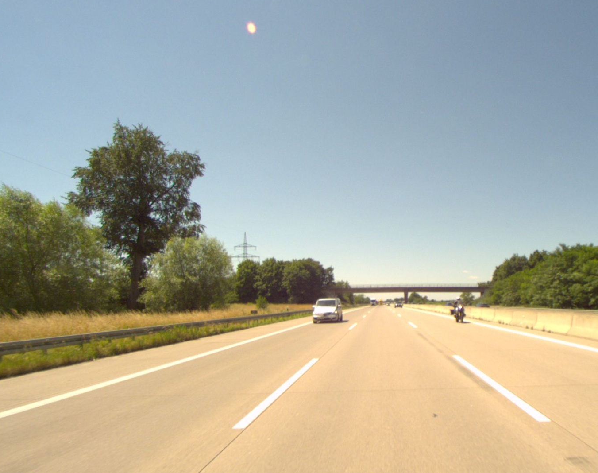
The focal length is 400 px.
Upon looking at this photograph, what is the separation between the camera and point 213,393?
7652 mm

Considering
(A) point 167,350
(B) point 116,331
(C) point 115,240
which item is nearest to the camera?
(A) point 167,350

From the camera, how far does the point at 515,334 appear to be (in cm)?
1548

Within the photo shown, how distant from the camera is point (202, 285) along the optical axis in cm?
3962

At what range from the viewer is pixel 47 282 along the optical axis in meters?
29.5

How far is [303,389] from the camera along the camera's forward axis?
7.41 m

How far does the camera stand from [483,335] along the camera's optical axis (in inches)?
607

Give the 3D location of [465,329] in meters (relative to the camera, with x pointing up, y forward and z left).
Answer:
(-4.77, 19.34, -8.75)

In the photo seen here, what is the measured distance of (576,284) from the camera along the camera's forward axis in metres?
51.6

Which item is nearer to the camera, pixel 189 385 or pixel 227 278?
pixel 189 385

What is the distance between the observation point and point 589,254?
5325 cm

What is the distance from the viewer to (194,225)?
60.4 meters

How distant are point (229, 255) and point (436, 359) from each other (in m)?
35.7

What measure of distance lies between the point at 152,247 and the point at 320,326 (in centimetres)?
3246

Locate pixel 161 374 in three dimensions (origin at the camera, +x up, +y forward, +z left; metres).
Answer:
(-3.45, 10.33, 3.25)

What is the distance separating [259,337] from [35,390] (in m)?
11.3

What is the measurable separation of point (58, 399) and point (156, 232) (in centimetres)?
4910

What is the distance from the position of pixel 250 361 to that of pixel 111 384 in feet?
11.5

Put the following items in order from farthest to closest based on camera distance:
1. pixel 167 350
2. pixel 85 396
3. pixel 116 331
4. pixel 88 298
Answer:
pixel 88 298 → pixel 116 331 → pixel 167 350 → pixel 85 396

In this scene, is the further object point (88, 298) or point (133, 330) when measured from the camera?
point (88, 298)

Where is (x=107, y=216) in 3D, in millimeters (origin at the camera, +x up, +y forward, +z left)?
(1456, 48313, 19257)

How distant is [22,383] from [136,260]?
140ft
